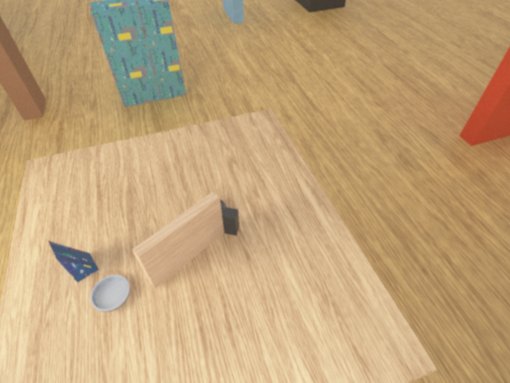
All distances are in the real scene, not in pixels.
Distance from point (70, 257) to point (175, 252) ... 19.3 centimeters
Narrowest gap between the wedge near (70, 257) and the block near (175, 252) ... 10.9 centimeters
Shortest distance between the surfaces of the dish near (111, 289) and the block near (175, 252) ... 3.4 centimeters
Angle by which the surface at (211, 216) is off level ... 90 degrees
